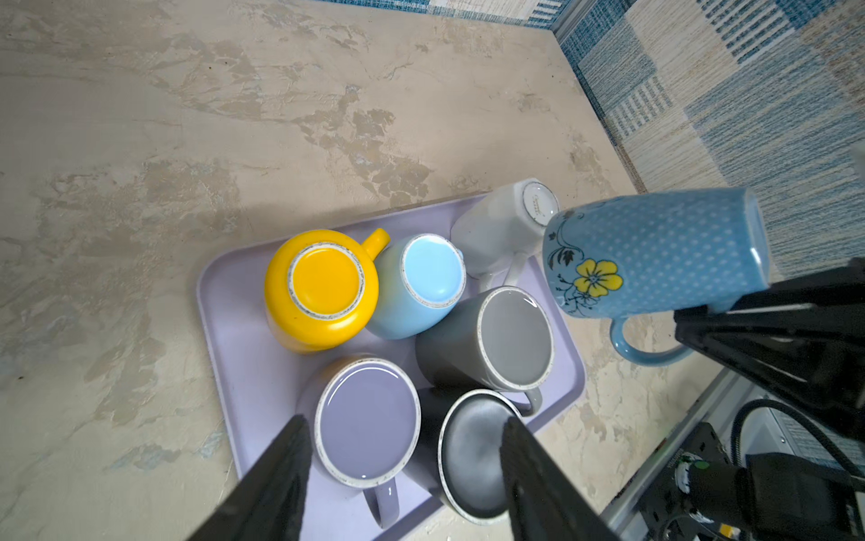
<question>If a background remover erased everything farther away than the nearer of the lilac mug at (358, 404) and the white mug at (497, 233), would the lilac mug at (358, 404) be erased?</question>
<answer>No.</answer>
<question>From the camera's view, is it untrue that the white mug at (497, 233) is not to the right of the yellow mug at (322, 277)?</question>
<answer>Yes.</answer>
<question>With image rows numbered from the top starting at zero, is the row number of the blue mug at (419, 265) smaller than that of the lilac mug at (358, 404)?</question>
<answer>Yes.</answer>
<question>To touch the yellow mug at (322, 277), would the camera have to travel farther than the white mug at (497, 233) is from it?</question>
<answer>No.</answer>
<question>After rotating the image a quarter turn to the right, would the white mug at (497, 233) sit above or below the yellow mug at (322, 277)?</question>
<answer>Below.</answer>
